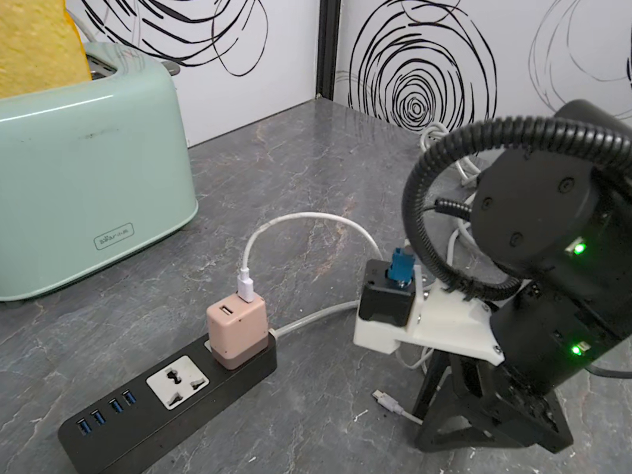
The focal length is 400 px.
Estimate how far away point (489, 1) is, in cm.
64.0
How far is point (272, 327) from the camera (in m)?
0.388
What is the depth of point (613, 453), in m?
0.329
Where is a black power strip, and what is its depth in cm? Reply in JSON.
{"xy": [125, 432], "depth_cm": 27.1}
